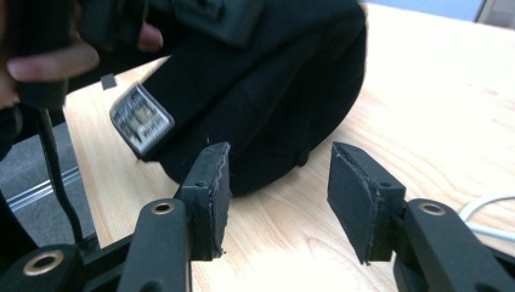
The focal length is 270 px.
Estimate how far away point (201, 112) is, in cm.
16.3
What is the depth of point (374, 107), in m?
0.298
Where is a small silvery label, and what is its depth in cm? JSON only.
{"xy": [141, 121], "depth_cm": 17.1}
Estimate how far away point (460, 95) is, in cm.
29.5
